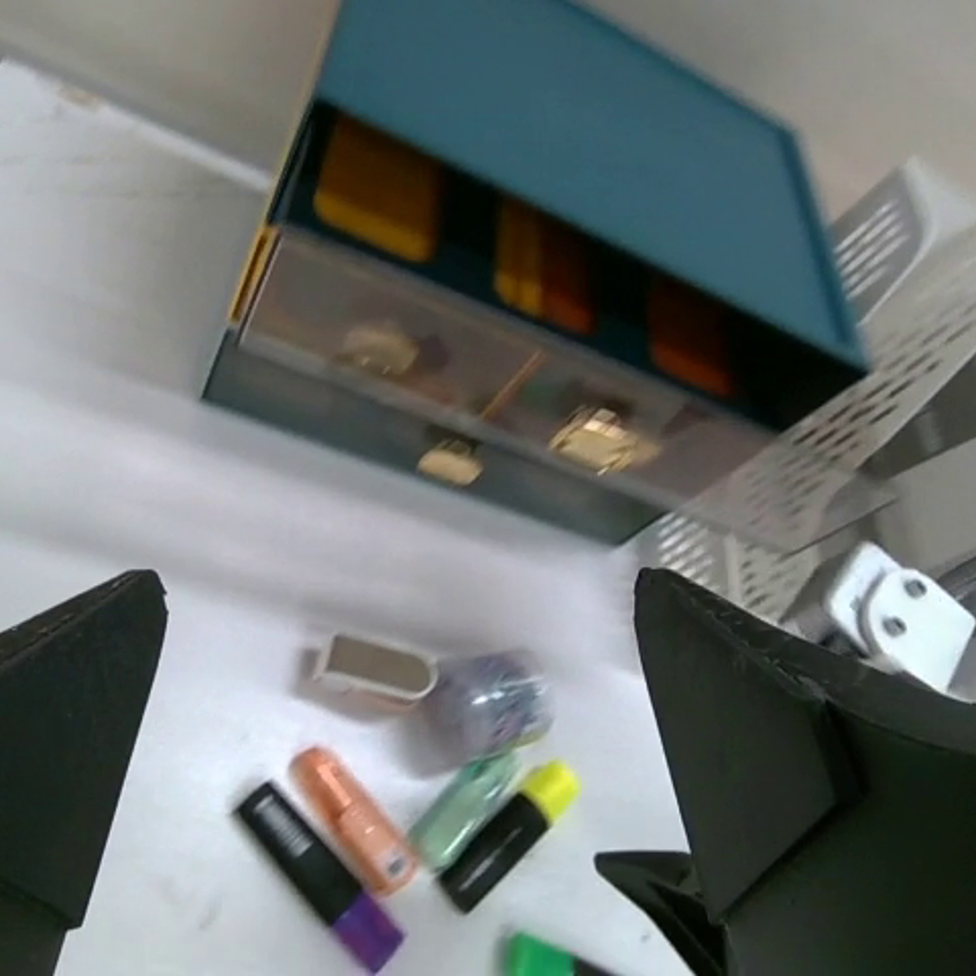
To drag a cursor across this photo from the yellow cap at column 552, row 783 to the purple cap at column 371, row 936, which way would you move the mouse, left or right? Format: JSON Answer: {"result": "left"}
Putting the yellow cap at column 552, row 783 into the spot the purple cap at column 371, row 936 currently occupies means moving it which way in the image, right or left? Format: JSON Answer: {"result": "left"}
